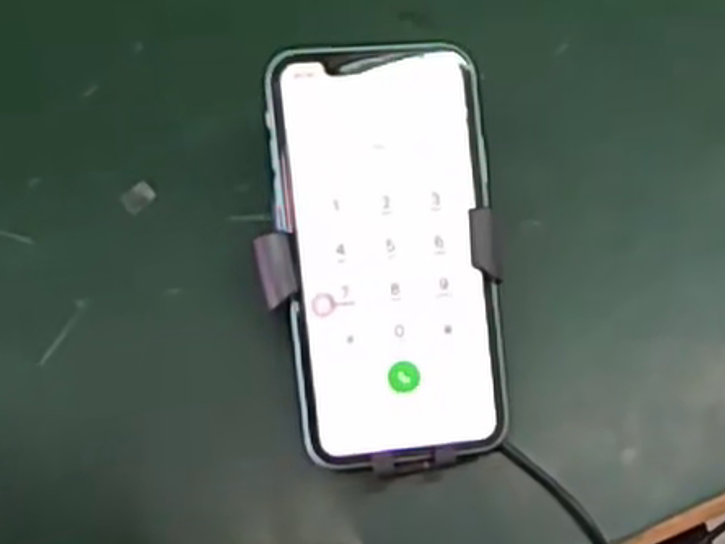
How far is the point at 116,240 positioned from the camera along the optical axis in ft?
1.469

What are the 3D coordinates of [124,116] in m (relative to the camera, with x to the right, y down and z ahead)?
(-0.091, -0.059, 0.462)

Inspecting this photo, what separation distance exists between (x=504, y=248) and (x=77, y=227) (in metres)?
0.166

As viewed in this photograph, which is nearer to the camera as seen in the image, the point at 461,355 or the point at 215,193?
the point at 461,355

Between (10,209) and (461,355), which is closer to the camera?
(461,355)

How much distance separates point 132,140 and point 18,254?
62 millimetres

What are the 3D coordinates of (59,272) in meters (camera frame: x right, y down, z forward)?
(-0.113, 0.002, 0.445)

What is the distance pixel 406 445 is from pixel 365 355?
0.118 feet

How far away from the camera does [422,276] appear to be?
1.342 ft

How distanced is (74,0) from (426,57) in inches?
5.79

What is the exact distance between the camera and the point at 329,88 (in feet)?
1.338

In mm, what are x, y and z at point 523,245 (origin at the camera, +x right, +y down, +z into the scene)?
(66, -11, 452)

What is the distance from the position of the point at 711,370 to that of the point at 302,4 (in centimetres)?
22.6

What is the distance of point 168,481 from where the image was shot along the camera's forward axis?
433 mm

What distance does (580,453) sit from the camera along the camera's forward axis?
0.427m

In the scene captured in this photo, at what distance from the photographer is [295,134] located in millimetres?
410

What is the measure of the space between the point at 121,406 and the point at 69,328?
35 millimetres

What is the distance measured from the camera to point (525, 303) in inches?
17.66

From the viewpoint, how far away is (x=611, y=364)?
0.440m

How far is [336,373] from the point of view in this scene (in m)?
0.404
